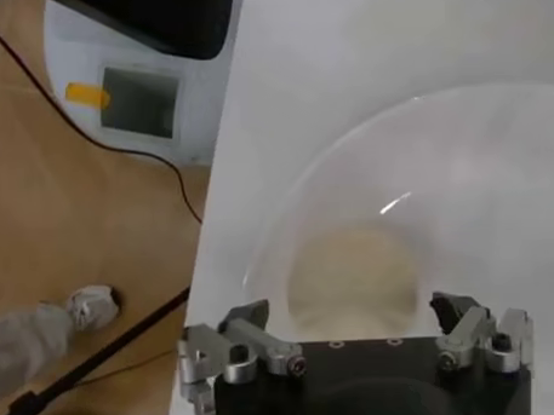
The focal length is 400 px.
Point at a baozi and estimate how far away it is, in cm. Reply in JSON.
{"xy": [349, 277], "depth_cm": 25.1}
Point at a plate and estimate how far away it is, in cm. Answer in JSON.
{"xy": [546, 165], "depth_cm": 24.4}
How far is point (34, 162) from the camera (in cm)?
110.9
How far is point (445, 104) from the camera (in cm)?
24.4
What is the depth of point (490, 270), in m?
0.25
